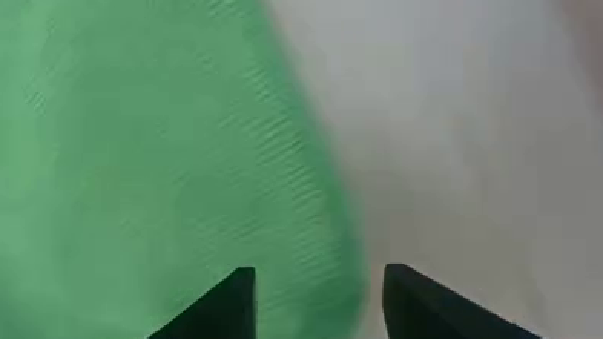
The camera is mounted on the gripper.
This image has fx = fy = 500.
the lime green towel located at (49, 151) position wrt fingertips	left 6.9 centimeters, up 2.3 centimeters, forward 3.1 centimeters
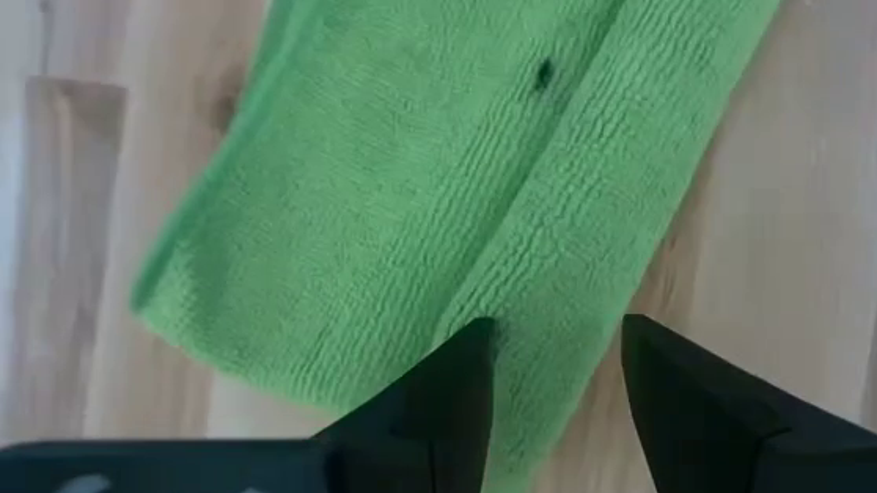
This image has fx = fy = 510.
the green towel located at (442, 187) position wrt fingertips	left 2.6 centimeters, up 2.7 centimeters, forward 2.6 centimeters
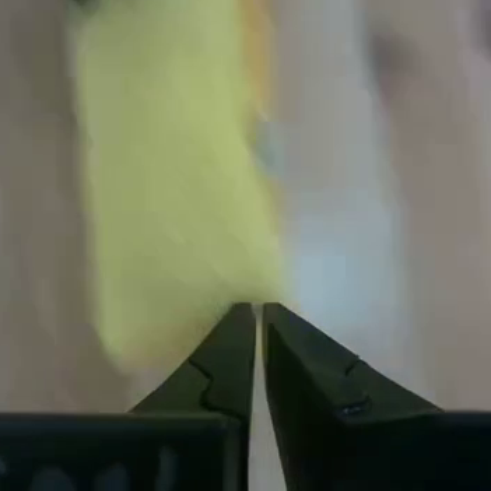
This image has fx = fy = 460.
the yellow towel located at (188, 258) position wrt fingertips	left 1.8 centimeters, up 0.3 centimeters, forward 3.0 centimeters
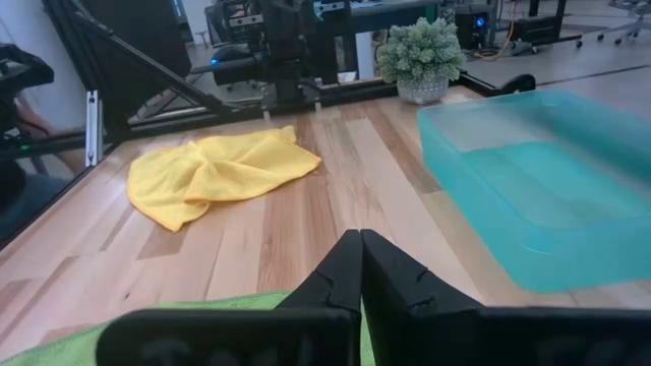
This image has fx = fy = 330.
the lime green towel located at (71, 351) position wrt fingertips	left 20.7 centimeters, down 15.3 centimeters, forward 9.4 centimeters
